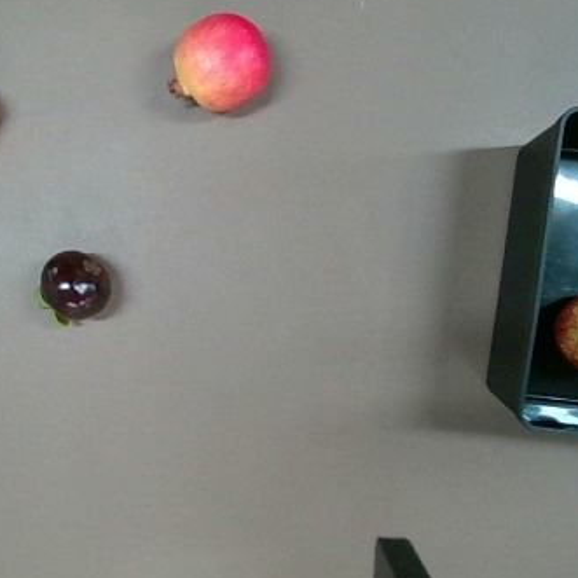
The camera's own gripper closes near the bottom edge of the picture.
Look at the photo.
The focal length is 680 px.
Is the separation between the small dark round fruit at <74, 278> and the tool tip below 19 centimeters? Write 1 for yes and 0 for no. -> 0
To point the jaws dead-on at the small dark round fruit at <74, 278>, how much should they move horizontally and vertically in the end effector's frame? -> left by 11.1 centimeters, up by 5.8 centimeters
